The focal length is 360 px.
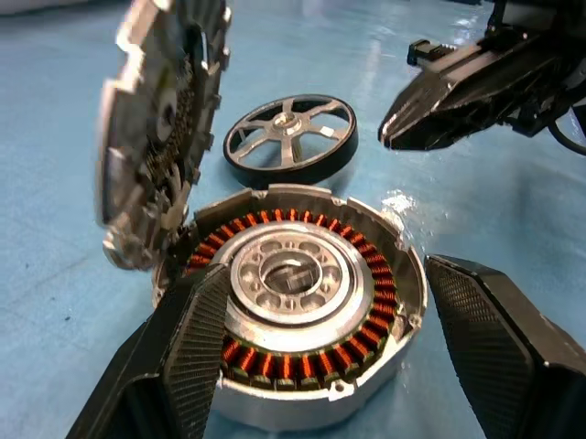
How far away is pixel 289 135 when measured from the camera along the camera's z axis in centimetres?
21.4

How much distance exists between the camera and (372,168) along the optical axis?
245 mm

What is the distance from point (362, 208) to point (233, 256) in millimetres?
58

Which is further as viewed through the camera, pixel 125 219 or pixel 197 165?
pixel 197 165

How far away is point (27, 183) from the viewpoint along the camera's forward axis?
207mm

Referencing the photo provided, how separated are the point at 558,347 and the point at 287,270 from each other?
8.8cm

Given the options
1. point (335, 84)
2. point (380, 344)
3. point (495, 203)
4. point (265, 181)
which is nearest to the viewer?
point (380, 344)

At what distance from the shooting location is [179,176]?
12.7 cm

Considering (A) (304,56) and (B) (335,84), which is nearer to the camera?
(B) (335,84)

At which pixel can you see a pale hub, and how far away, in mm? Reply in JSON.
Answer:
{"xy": [291, 278], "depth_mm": 134}

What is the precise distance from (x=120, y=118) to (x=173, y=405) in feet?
0.176

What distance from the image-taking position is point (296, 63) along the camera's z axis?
0.397 meters

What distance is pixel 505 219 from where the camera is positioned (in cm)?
21.2

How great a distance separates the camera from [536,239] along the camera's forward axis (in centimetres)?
20.0

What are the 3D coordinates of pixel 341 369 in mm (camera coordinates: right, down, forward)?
(14, 43, 108)

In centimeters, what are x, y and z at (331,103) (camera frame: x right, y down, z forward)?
(2.4, -8.0, 23.3)

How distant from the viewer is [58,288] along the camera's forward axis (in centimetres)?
15.5

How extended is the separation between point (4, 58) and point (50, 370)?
1.176ft
